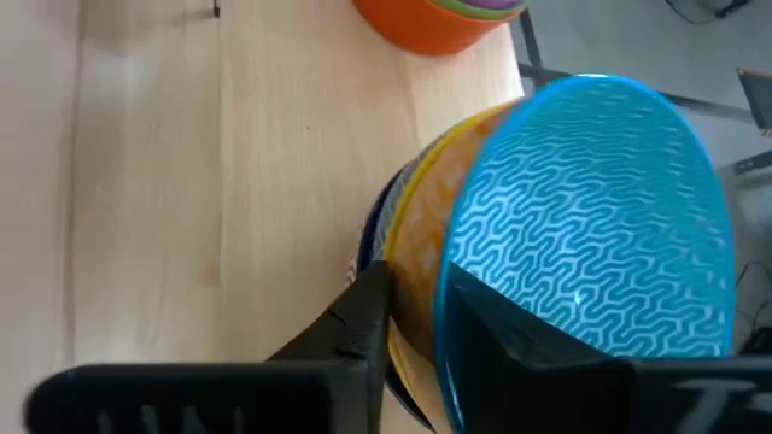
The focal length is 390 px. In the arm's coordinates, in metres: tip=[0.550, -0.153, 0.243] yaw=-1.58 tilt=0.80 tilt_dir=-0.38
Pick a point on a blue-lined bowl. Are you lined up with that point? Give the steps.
Blue-lined bowl: pixel (578, 241)
Spot straight below the gripper: (293, 339)
Error right in the picture ≈ 0.073 m
Error up in the picture ≈ 0.024 m
Picture right, in the arm's axes = (cos(yaw), sin(yaw)) = (cos(-1.58), sin(-1.58)) = (-0.009, -1.000)
Picture up, in the arm's axes = (-sin(yaw), cos(yaw)) = (1.000, -0.009)
Move = error right × picture right + error up × picture up = 0.073 × (-0.009, -1.000) + 0.024 × (1.000, -0.009) = (0.023, -0.073) m
Target = tip + move = (0.550, -0.153) + (0.023, -0.073) = (0.573, -0.226) m
Distance to move = √(0.023² + (-0.073)²) = 0.077 m
Lined up (within 0.02 m)? 0.077 ≥ 0.02, so no
